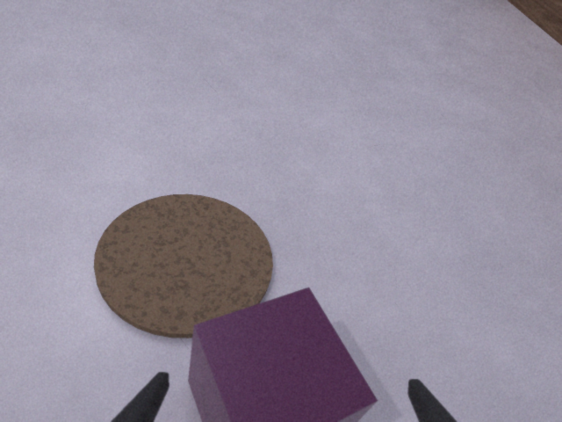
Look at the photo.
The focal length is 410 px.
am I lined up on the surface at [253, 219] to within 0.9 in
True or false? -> False.
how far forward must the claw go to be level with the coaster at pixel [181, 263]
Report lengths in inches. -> Looks like 3 in.
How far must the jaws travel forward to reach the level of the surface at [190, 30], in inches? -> 12 in ahead.
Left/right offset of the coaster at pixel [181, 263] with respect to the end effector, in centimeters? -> It comes to 5 cm left.
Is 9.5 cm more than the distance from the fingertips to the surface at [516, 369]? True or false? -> False.
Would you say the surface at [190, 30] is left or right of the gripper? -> The surface at [190, 30]? left.
